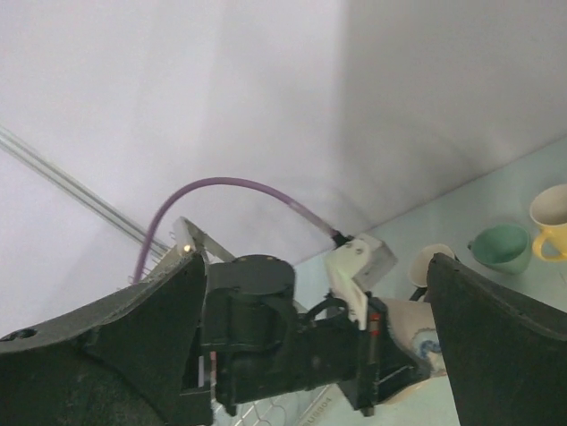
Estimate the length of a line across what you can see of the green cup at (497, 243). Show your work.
True size ≈ 8.9 cm
Edge pixels: (479, 234), (530, 259)
Apparent size = √((530 − 479)² + (259 − 234)²) = 57 px
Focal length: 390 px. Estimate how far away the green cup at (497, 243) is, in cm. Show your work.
Depth = focal length × true size ÷ apparent size = 390 × 8.9 ÷ 57 = 60.9 cm
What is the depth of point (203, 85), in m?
0.79
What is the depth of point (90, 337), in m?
0.07
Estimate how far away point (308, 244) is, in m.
1.07
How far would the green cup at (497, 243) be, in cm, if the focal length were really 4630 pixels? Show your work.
Depth = focal length × true size ÷ apparent size = 4630 × 8.9 ÷ 57 = 722.9 cm
